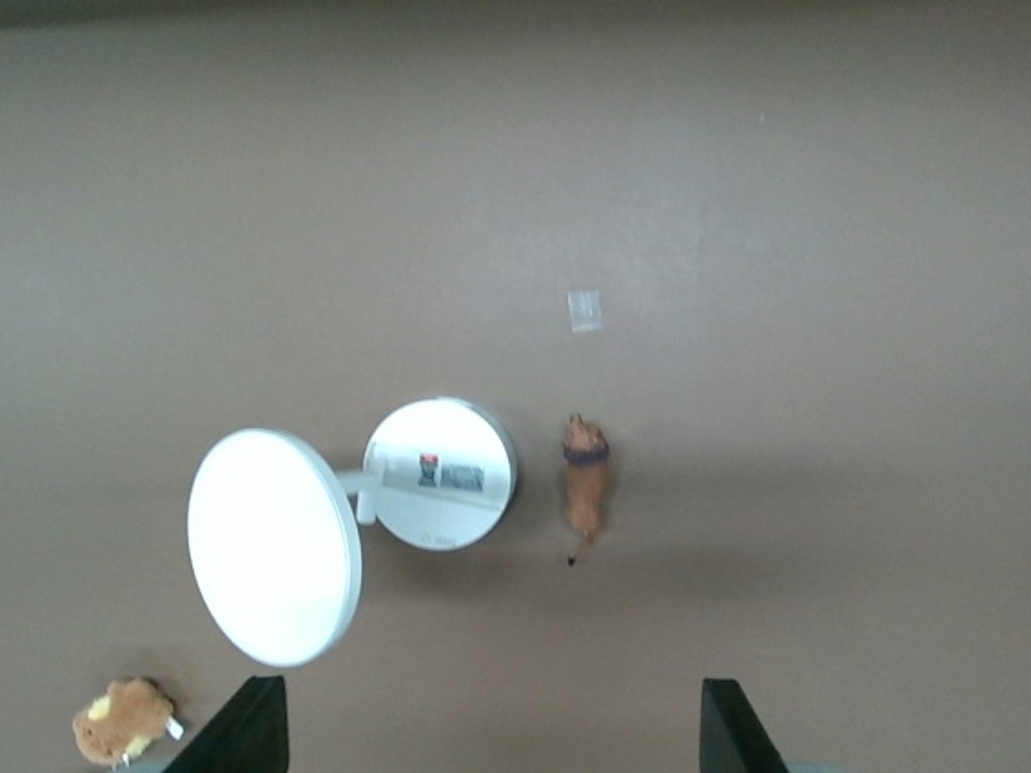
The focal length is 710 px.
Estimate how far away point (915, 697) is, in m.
0.562
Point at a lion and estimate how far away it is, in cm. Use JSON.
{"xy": [583, 479], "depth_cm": 50.9}
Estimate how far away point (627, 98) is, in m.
0.531
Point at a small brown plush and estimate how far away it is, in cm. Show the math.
Position in the image: (122, 719)
Endpoints: (103, 695), (143, 749)
Span in the image = sqrt((143 - 103)**2 + (749 - 695)**2) = 67 px
True span ~ 5.8 cm
Distance from the camera = focal length * true span / span in the image = 710 * 5.8 / 67 = 61.5 cm
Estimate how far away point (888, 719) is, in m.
0.566
